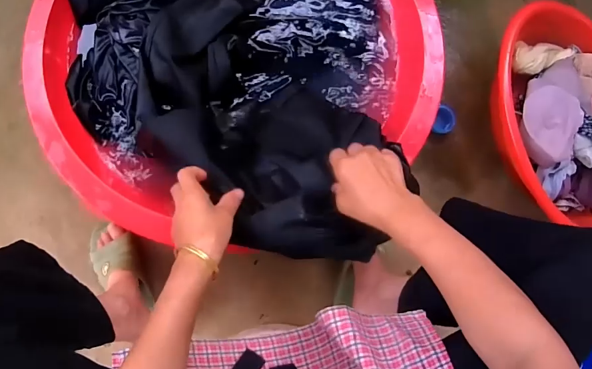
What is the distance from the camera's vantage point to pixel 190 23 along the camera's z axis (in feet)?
2.045

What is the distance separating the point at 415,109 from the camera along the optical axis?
2.087 ft

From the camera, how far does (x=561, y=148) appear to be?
72.9 cm

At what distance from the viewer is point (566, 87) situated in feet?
2.501

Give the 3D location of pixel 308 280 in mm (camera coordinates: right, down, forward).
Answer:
(24, 182, 765)

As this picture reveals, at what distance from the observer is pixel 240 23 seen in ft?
2.191

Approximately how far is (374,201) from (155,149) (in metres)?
0.317

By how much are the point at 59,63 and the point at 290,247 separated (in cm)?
50.6

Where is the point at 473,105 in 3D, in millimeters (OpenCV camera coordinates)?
(399, -177, 849)

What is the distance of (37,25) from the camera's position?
0.559 metres

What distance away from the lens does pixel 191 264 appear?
1.380ft

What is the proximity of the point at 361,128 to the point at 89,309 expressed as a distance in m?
0.474

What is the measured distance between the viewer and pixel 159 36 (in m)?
0.605

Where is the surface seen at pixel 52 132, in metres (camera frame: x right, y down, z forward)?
(-0.370, -0.084, 0.548)

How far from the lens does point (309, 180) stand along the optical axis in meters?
0.560
